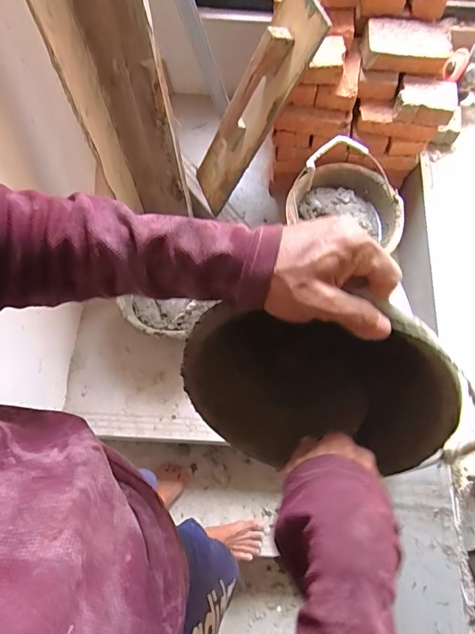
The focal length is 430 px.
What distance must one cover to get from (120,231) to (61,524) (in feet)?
0.622

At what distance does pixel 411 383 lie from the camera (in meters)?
0.523

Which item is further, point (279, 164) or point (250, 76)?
point (279, 164)

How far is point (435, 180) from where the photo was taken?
3.283 feet

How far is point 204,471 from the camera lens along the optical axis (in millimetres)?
1238

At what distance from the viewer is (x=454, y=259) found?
0.970 meters

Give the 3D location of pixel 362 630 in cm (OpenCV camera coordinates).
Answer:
(6.9, 17.4, 23.9)

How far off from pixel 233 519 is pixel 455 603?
0.600m

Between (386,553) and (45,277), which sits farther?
(45,277)

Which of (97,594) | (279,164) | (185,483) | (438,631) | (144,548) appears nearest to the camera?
(97,594)

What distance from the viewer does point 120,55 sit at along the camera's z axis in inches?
31.27

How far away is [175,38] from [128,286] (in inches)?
43.76

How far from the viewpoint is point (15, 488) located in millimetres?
245

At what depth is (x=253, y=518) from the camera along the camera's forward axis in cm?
118.9

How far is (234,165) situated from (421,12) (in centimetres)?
49.8

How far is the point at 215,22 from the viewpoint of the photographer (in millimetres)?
1117

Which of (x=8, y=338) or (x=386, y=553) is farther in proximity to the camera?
(x=8, y=338)

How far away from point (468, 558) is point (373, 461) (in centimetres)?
52.2

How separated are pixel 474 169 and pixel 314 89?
0.450 meters

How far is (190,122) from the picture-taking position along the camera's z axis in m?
1.281

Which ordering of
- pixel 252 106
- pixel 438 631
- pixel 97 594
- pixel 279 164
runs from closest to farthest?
pixel 97 594 < pixel 438 631 < pixel 252 106 < pixel 279 164

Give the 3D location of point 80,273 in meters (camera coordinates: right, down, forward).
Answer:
(-0.113, -0.031, 0.309)

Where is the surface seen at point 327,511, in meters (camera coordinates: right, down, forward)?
(0.059, 0.127, 0.281)
